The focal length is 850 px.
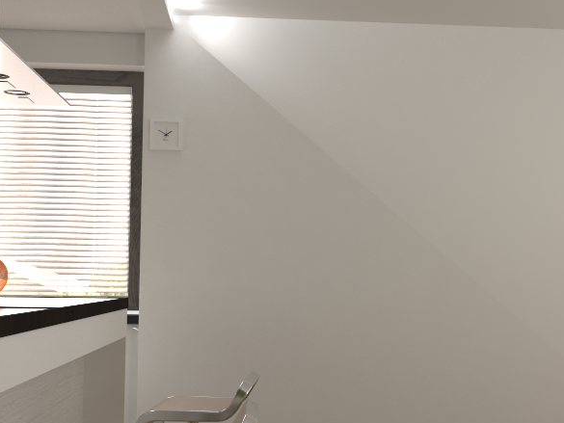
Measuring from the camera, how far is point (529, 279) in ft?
16.3

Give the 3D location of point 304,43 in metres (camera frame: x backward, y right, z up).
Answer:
(-5.02, 0.13, 0.98)

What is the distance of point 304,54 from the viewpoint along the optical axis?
16.5ft

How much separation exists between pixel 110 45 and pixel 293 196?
139 centimetres

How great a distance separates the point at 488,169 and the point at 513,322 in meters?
0.91

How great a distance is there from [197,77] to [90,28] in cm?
68

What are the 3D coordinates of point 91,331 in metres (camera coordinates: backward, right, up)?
(-3.41, -0.75, -0.48)

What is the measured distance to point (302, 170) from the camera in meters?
4.96

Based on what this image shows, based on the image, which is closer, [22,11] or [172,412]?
[172,412]

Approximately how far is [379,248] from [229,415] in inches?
78.7

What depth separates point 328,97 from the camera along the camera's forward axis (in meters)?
5.00

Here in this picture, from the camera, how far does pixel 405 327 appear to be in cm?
491

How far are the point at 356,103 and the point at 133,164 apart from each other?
1.38 meters

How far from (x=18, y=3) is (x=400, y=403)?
3.03 meters

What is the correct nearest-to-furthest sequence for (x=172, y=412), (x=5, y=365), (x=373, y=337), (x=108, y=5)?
(x=5, y=365) → (x=172, y=412) → (x=108, y=5) → (x=373, y=337)

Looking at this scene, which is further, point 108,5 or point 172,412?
point 108,5

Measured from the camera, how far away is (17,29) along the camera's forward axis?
509cm

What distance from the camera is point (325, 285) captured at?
4.92 meters

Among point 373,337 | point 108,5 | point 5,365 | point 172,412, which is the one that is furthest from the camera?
point 373,337

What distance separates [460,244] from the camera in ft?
16.3

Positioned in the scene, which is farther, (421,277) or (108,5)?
(421,277)

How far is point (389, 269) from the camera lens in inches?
194

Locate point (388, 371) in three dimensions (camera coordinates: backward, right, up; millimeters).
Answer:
(-4888, 613, -925)
